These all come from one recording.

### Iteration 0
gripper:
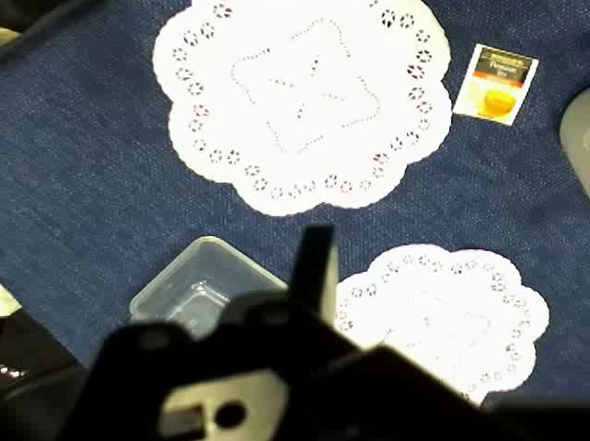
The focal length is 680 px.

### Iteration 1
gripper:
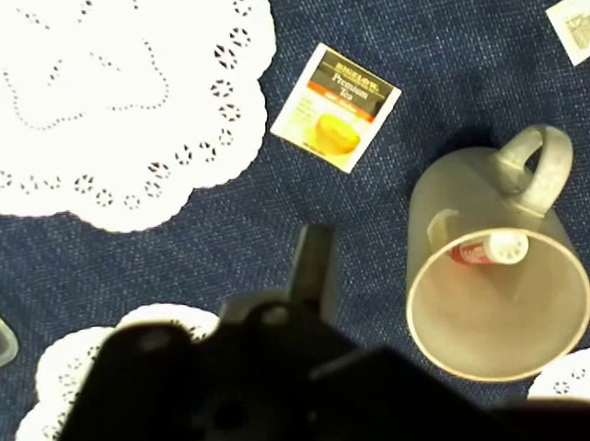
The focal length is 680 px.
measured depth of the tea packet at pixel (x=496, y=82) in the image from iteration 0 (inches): 22.9
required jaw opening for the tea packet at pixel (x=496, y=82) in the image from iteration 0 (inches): 2.2
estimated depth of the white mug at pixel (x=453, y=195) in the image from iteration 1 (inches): 14.2
